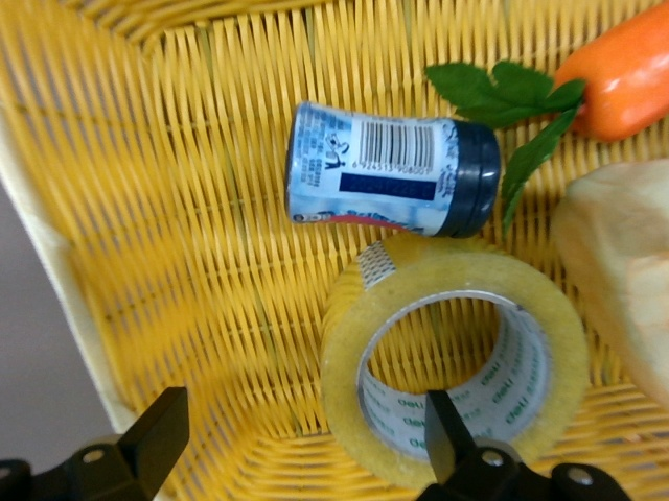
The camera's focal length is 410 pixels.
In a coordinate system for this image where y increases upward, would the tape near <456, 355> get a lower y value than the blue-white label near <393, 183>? yes
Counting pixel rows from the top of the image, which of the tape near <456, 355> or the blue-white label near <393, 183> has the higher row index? the tape
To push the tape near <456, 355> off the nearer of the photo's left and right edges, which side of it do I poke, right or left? left
